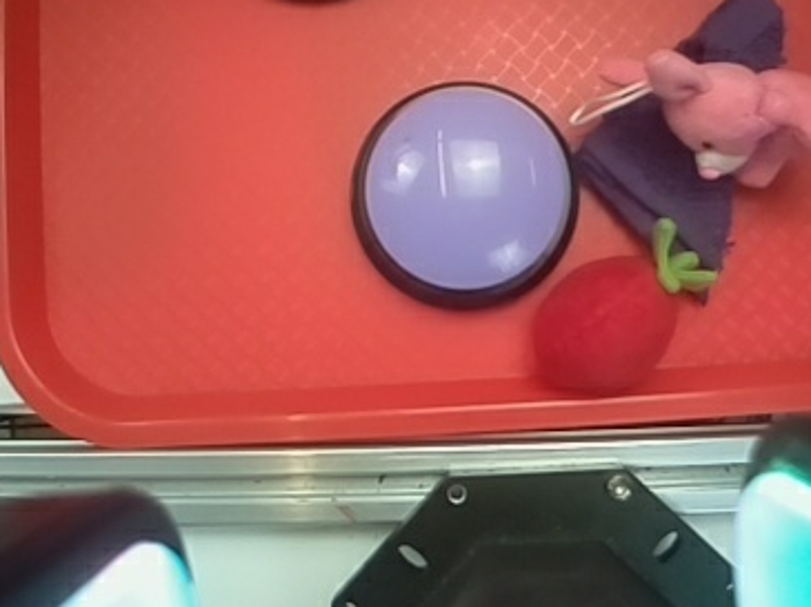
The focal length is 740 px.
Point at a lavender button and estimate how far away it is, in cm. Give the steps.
Position in the image: (463, 190)
Edges: (354, 195), (576, 195)
Apparent span = 576 - 354 = 222 px
Real span: about 7.9 cm
Depth = focal length * real span / apparent span = 740 * 7.9 / 222 = 26.3 cm
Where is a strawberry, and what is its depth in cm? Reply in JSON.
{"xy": [603, 325], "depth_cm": 24.8}
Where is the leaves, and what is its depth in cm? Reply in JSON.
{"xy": [681, 265], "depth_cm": 25.6}
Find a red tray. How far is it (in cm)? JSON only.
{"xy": [138, 265], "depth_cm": 28.3}
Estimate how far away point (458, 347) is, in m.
0.285
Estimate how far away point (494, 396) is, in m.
0.275
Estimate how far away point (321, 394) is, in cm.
28.1
